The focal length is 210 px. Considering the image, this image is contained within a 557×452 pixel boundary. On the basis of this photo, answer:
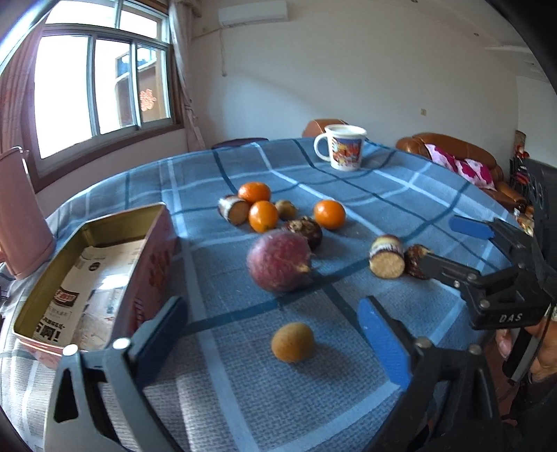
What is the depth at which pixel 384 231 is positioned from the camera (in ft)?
0.760

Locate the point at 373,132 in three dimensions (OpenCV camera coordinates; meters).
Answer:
(1.230, -1.287, 2.155)

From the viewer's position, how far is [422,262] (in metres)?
0.131

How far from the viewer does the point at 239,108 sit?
2140 millimetres

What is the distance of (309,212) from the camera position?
0.929ft

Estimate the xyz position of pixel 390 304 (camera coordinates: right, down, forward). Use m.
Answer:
(0.096, 0.054, 0.148)

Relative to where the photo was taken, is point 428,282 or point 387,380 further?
point 428,282

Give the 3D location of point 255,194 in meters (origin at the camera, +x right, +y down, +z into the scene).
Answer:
(-0.022, -0.059, 0.283)

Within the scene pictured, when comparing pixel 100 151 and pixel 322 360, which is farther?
pixel 100 151

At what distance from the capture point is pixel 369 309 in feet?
0.295

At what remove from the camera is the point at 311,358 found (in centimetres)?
11.9

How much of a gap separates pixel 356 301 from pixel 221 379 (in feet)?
0.382

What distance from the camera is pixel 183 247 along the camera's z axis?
229 mm

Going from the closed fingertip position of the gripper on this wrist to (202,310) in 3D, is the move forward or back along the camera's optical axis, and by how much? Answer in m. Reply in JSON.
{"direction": "forward", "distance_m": 0.022}

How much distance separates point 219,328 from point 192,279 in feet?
0.203

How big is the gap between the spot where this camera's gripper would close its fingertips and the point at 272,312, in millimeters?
31

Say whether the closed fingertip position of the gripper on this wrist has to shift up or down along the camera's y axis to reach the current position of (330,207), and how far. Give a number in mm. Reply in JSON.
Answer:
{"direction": "up", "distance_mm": 69}

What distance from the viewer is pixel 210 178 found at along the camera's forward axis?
0.394 meters

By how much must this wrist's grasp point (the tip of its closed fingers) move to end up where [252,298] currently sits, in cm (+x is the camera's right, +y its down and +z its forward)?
(-1.6, 1.3, 3.4)

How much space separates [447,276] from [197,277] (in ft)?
0.672

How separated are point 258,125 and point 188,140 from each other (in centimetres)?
83.5

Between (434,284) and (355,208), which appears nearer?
(434,284)

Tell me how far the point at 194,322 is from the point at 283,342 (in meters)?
0.072

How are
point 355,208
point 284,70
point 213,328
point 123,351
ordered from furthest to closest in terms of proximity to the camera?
point 284,70, point 355,208, point 213,328, point 123,351

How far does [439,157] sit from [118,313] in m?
2.520

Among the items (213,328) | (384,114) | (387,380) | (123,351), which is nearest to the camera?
(123,351)

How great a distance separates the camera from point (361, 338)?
0.419ft
